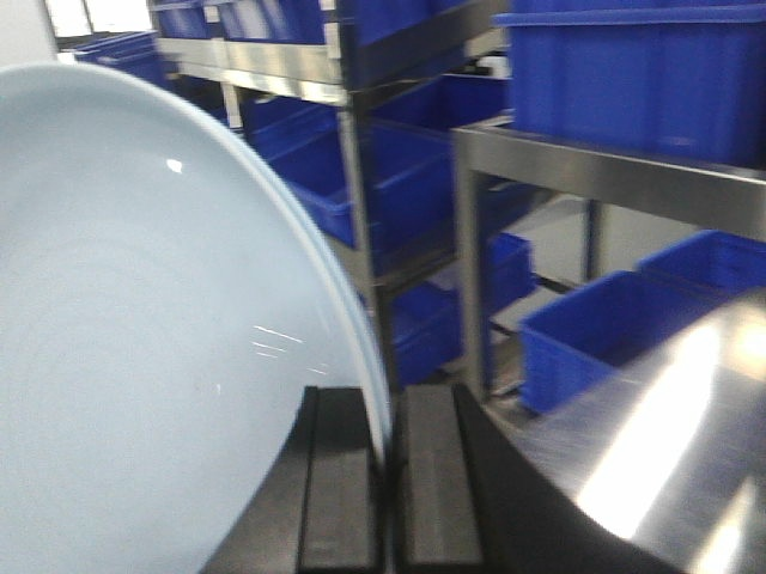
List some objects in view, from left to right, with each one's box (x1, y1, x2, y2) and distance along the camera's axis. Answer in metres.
metal shelving rack: [158, 0, 507, 391], 1.086 m
blue plastic bin: [270, 127, 452, 252], 1.287 m
blue plastic bin: [373, 75, 509, 133], 1.820 m
metal shelving rack: [455, 120, 766, 397], 0.635 m
blue plastic bin: [496, 4, 766, 165], 0.682 m
blue plastic bin: [521, 271, 722, 413], 1.156 m
blue plastic bin: [638, 231, 766, 298], 1.396 m

